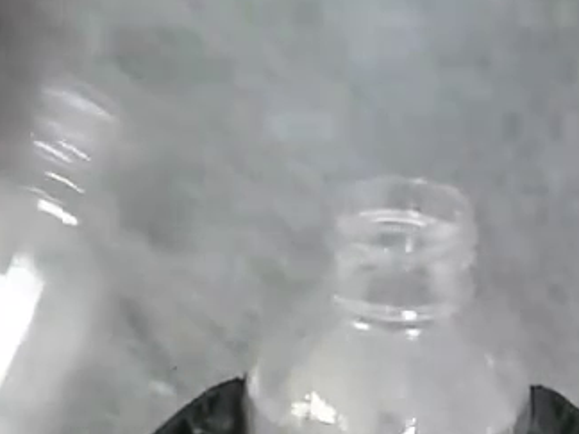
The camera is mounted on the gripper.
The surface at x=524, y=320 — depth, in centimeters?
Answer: That's 20.3 centimeters.
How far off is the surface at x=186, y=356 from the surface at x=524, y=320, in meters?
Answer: That's roughly 0.088 meters.
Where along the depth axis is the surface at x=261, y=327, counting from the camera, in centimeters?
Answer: The depth is 20.7 centimeters.
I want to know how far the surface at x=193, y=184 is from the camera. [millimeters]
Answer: 200 millimeters or so.
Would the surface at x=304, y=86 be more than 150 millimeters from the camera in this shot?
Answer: Yes
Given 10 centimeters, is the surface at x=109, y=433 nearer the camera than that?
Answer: No
